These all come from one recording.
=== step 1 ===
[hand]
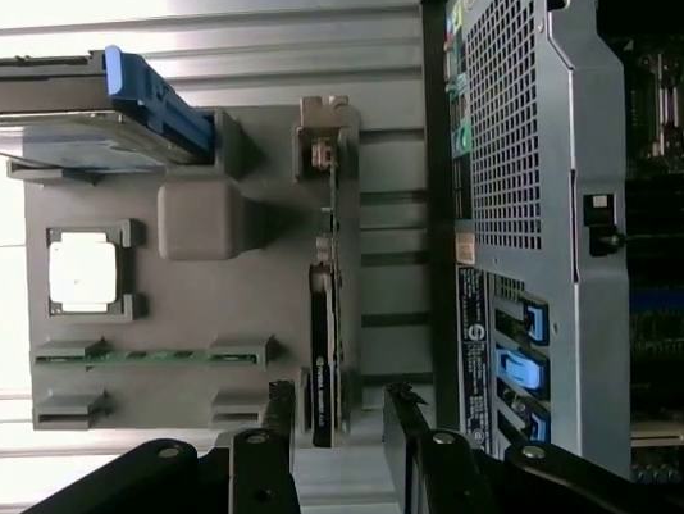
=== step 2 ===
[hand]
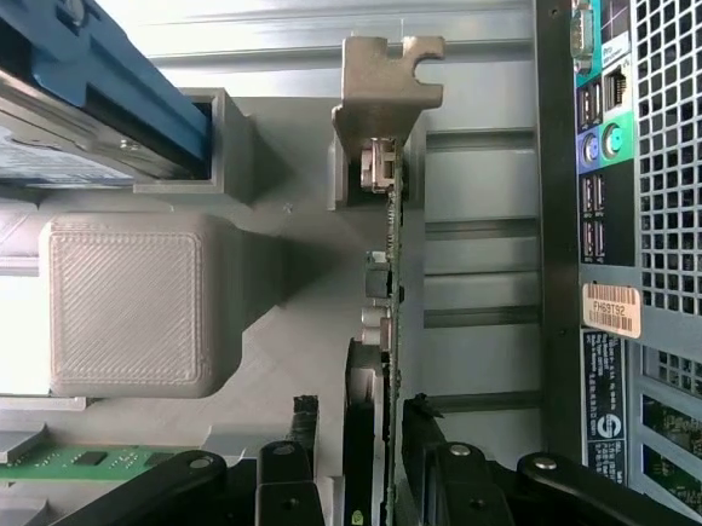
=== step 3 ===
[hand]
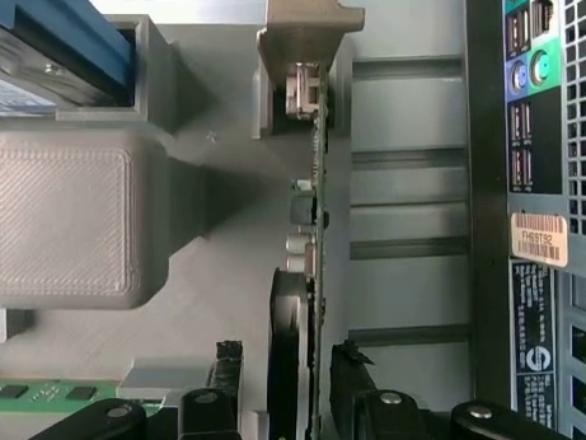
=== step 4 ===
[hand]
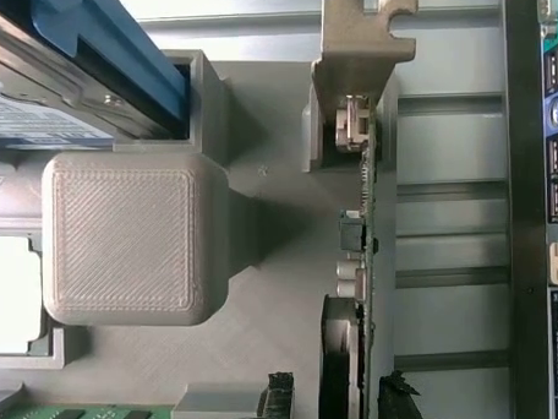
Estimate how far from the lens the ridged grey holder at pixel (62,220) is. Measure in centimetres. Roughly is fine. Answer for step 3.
8 cm
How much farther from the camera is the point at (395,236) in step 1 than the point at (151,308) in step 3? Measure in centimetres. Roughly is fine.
11 cm
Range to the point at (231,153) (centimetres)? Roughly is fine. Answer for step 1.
30 cm
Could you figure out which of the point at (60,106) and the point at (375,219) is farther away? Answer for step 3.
the point at (375,219)
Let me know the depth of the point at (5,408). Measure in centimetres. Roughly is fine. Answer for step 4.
21 cm
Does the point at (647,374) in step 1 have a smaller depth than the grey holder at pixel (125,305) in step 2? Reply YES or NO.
NO
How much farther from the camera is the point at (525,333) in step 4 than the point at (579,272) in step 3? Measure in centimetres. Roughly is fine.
4 cm
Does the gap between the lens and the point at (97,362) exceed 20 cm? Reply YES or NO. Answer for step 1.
YES
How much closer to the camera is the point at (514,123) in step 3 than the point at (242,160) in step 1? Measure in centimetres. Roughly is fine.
13 cm
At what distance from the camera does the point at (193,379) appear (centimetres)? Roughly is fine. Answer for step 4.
22 cm
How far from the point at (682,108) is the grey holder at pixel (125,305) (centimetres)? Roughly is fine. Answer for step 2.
15 cm
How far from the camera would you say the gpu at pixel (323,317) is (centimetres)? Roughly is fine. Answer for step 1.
25 cm
